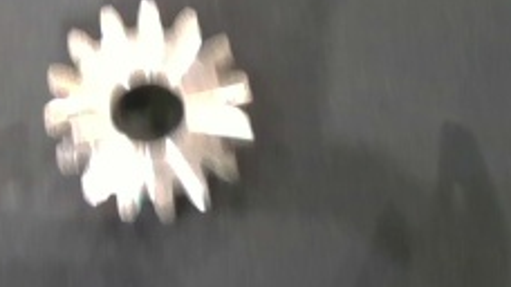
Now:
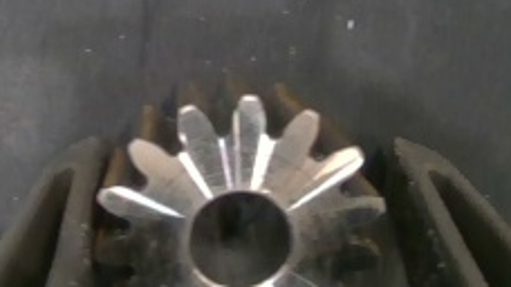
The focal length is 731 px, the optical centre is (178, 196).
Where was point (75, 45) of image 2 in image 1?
out of view
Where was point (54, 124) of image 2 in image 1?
[45, 55]
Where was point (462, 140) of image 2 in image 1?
[353, 62]
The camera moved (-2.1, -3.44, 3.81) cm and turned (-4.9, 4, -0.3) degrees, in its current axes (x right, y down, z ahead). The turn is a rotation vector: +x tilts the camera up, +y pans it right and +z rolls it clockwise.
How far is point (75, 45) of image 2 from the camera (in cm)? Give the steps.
Match in image 1: out of view, so can't triangulate
Estimated depth ~ 11.9 cm
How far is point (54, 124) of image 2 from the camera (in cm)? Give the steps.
Match in image 1: (45, 55)
Lens distortion: small
Without the rotation = (45, 55) rotated by (4.9, -4, 0.3) degrees = (-11, -15)
Parallax in y = -15 - 124 = -139 px
Pixels from centre = -15 - 196 = -211 px
Depth = (focal length * move down - pixels from centre * move ahead) / parallax = (731 * (-3.44) - (-211) * 3.81) / (-139) = (-2514.64 - (-803.91)) / (-139) = -1710.73 / (-139) = 12.3 cm
